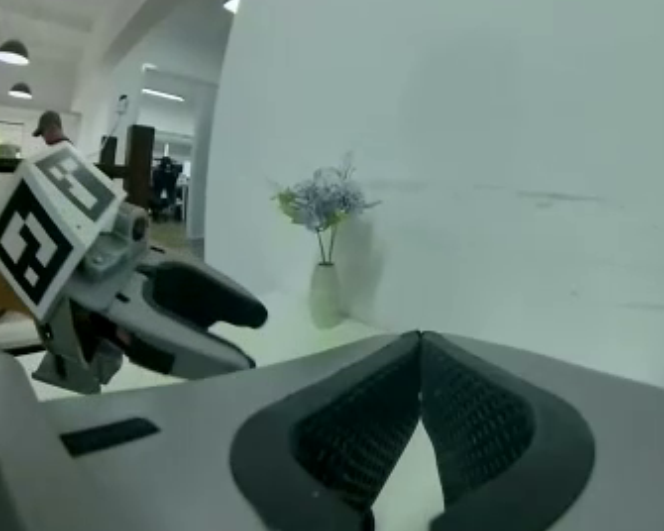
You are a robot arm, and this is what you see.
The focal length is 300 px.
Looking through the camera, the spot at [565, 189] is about 335 millimetres away.
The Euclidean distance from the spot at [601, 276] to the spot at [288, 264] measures 658 millimetres.
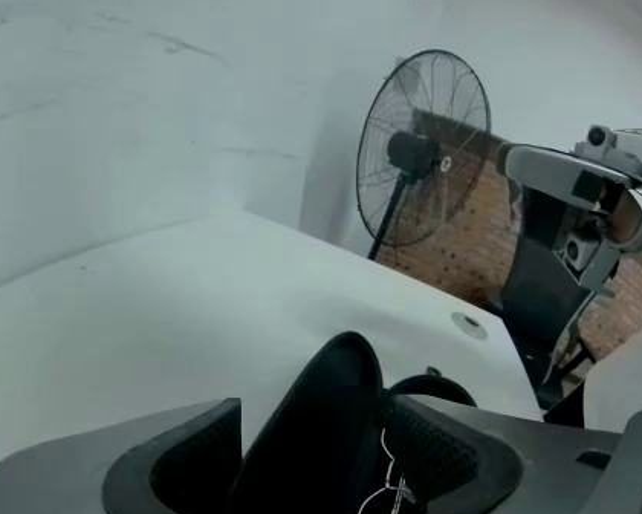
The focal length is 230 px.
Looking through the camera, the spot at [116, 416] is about 98 millimetres away.
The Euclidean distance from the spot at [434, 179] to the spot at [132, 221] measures 1020 millimetres.
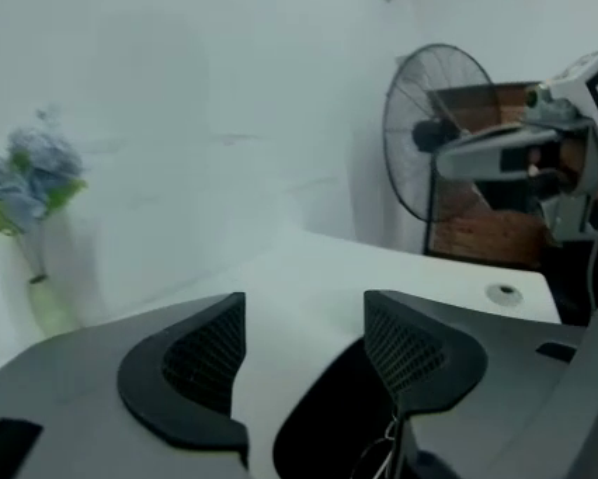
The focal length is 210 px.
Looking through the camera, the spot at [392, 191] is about 1167 millimetres away.
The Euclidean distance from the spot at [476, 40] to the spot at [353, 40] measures 1012 millimetres.
